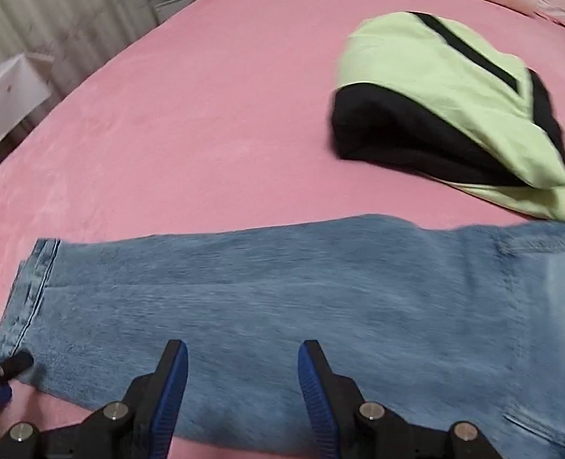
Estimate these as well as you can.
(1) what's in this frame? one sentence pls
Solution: A gripper is held over a pair of blue jeans laid out on a pink sheet, with a lime green and black folded garment behind them.
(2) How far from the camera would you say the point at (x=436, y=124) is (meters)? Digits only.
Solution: 0.276
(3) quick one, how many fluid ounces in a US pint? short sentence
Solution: A US pint is 16 US fluid ounces.
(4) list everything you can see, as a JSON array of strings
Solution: ["jeans", "folded garment", "bed sheet", "gripper fingers", "grey curtain-like fabric", "white object at the left edge"]
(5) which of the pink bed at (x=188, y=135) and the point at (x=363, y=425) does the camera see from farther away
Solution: pink bed at (x=188, y=135)
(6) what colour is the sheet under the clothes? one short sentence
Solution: The sheet is pink.
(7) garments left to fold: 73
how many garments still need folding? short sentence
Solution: There are 73 garments left to fold.
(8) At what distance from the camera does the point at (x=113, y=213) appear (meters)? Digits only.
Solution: 0.327
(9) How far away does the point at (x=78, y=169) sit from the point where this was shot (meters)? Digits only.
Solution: 0.391
